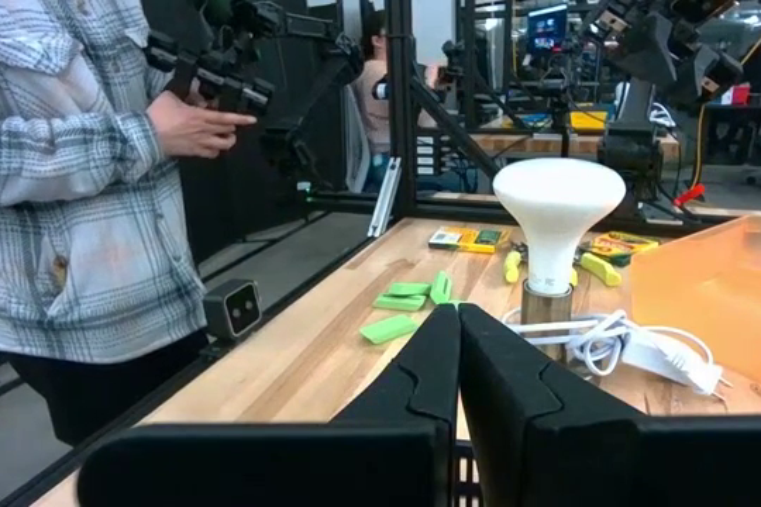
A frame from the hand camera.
Q: If the camera swivels sideways, in which direction, right or left, does the white domed lamp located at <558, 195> get centred before it is lost?
A: right
Q: If a cloth is pulled across the picture starting from the left edge, which gets covered first: the green eraser block located at <396, 326> or the white domed lamp?
A: the green eraser block
Q: Reading the image line by line, starting at the top like a page of text, which of the green eraser block located at <396, 326> or the white domed lamp comes earlier?
A: the white domed lamp
